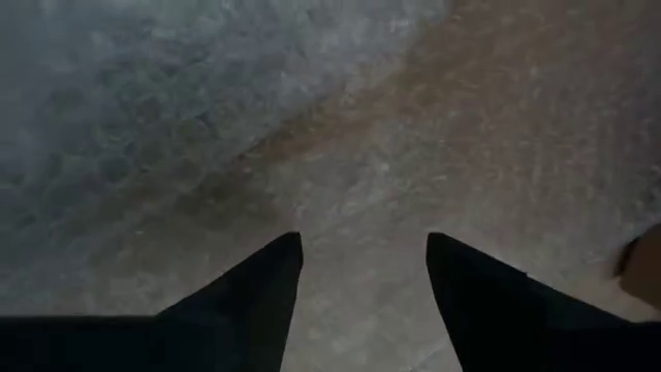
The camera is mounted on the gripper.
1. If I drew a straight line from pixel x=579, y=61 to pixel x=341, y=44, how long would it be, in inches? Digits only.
4.6
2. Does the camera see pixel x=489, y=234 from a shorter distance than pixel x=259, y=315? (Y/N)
N
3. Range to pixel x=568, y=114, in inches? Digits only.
6.1
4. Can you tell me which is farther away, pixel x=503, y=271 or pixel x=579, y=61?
pixel x=579, y=61
